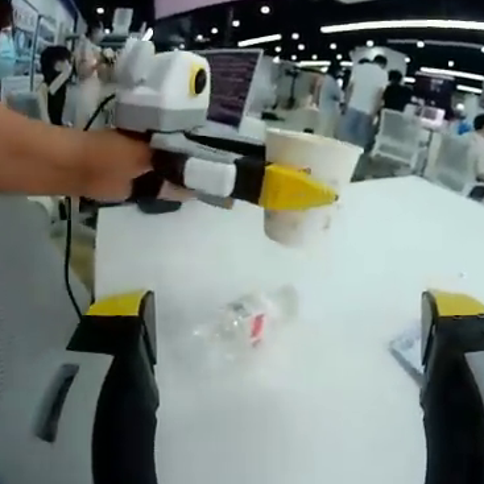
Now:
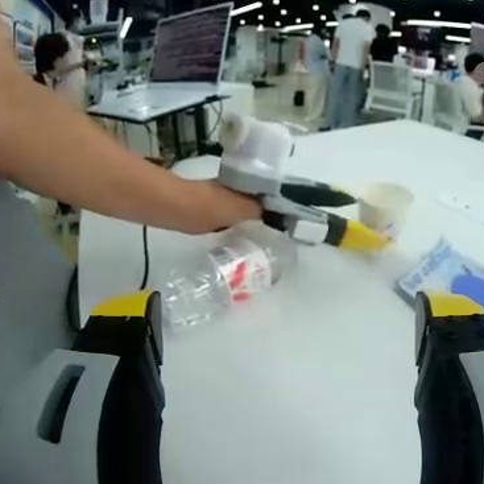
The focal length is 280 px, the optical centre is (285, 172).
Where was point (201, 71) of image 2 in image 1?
[222, 112]
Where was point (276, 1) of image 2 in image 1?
[295, 36]
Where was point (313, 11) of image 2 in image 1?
[330, 49]
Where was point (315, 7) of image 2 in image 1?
[333, 45]
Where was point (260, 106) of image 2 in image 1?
hidden
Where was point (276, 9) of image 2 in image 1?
[294, 44]
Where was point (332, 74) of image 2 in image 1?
[343, 116]
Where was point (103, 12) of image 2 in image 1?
[126, 22]
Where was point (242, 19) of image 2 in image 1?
[260, 48]
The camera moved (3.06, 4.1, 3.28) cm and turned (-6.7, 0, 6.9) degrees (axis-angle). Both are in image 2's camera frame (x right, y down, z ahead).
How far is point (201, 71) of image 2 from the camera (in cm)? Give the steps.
Match in image 1: (222, 112)
Lens distortion: too large to triangulate
Depth ~ 69.0 cm
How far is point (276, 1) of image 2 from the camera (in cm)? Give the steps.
Match in image 1: (295, 36)
Lens distortion: too large to triangulate
Depth ~ 474.6 cm
